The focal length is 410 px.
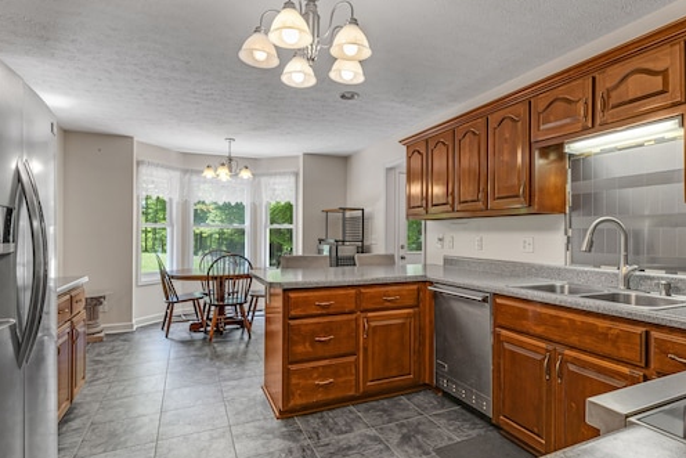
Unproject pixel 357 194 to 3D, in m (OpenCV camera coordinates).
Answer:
(0.22, -0.49, 5.91)

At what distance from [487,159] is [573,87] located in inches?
29.7

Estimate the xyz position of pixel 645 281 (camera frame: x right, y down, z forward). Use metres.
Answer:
(1.62, 0.28, 2.11)

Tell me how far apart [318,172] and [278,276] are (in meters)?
3.42

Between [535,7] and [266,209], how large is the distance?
16.3ft

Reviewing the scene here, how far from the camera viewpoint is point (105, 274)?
5090 mm

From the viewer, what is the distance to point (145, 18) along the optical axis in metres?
2.39

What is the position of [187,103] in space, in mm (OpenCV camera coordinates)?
(-1393, -1134, 3865)

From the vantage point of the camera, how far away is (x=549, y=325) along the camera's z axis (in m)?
1.99

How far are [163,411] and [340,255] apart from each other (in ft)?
10.6

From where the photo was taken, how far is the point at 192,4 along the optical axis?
2236 millimetres

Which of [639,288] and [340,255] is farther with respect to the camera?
[340,255]

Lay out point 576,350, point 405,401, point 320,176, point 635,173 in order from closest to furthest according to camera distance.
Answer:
point 576,350 < point 635,173 < point 405,401 < point 320,176

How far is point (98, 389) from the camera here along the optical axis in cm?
319

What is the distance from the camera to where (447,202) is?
333 centimetres

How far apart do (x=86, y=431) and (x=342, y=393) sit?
153cm

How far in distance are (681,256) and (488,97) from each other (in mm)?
1962

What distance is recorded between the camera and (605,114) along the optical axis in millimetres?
2101

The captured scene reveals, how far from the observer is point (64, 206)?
16.2 feet

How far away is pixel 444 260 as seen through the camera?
12.6ft

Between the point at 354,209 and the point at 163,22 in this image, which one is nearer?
the point at 163,22

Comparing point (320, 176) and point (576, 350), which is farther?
point (320, 176)

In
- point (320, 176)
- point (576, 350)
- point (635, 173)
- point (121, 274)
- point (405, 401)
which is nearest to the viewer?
point (576, 350)
